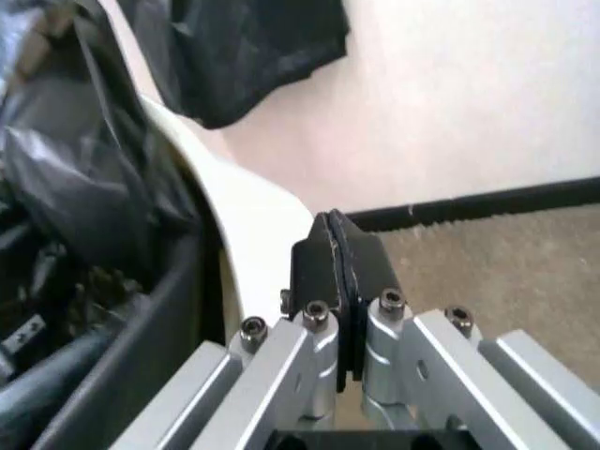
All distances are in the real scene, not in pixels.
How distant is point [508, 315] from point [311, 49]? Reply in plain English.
Point [508, 315] lies at a distance from point [311, 49] of about 48.2 cm.

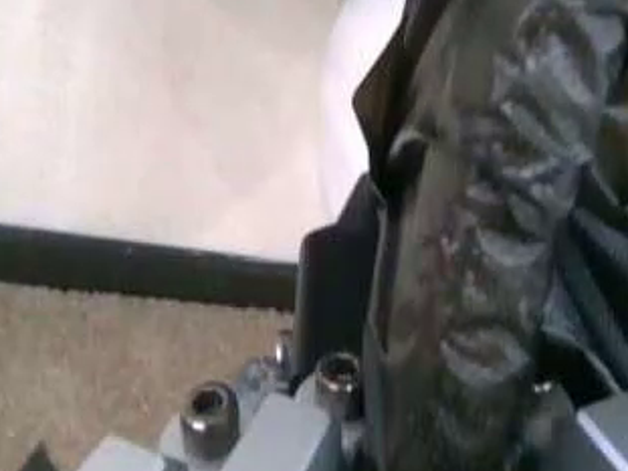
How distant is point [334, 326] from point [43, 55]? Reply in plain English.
Point [334, 326] lies at a distance from point [43, 55] of about 36.6 cm.

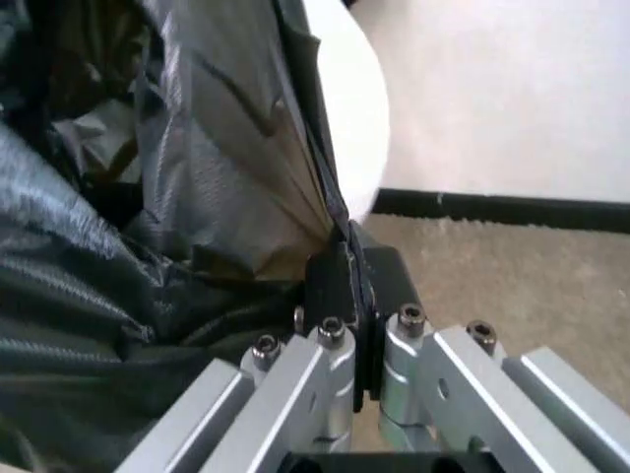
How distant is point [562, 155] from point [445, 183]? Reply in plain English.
Point [562, 155] lies at a distance from point [445, 183] of about 17.4 cm.

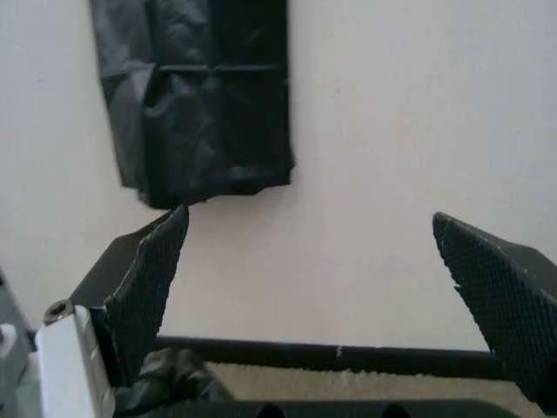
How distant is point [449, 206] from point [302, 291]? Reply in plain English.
Point [449, 206] lies at a distance from point [302, 291] of about 28.4 cm.

